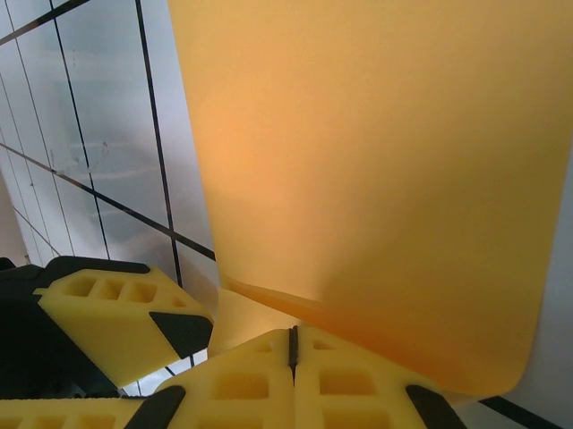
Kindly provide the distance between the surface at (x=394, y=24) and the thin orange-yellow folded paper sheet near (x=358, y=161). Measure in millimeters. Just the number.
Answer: 27
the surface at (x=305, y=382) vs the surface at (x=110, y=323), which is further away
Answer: surface at (x=110, y=323)
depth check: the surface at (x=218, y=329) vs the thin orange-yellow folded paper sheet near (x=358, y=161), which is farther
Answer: surface at (x=218, y=329)
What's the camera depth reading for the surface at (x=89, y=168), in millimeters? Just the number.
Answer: 217
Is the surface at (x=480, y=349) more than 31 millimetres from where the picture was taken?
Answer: Yes.
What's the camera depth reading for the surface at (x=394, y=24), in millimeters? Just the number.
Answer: 65
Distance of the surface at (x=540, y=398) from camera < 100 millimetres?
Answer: Yes.
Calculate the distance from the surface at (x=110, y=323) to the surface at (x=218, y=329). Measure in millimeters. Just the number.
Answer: 40
